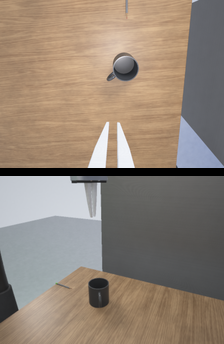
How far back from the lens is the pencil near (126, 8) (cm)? 43.0
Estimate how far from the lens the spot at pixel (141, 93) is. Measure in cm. 53.5
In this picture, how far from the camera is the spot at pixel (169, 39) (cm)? 46.6
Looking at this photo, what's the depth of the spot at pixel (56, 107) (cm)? 56.0
